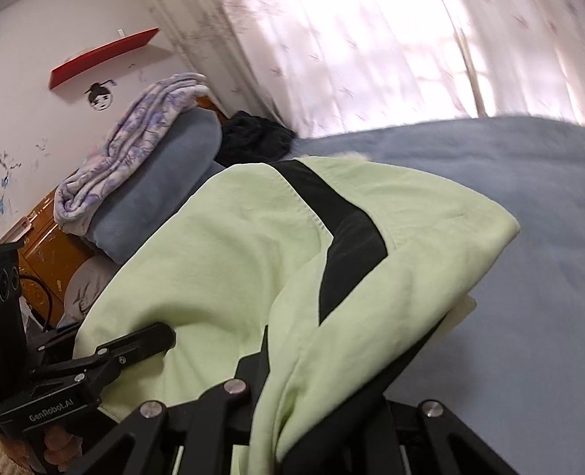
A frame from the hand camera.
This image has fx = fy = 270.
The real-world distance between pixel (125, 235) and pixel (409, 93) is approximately 1213 millimetres.
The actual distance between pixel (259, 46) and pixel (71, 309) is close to 1431 millimetres.
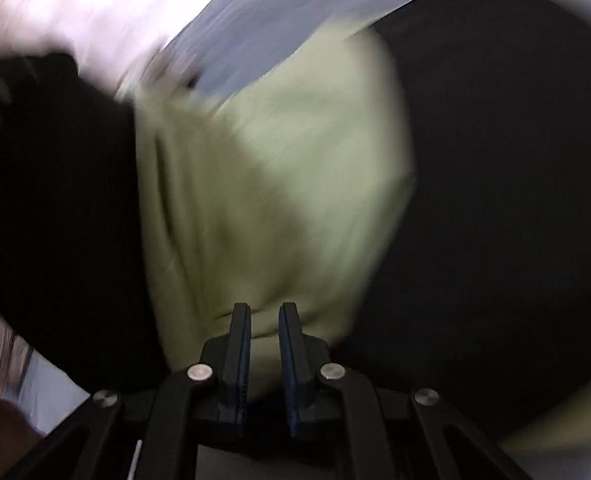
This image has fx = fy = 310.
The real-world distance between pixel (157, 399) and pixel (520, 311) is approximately 117 millimetres.
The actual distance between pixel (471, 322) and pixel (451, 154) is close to 74 millimetres.
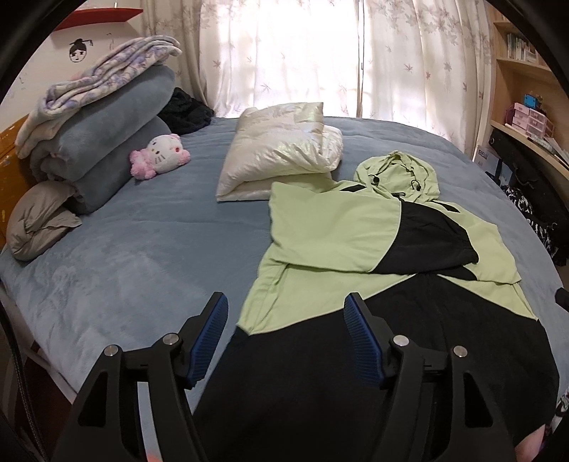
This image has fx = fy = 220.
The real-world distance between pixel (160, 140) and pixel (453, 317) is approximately 935 millimetres.
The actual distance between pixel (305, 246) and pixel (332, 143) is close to 292 millimetres.
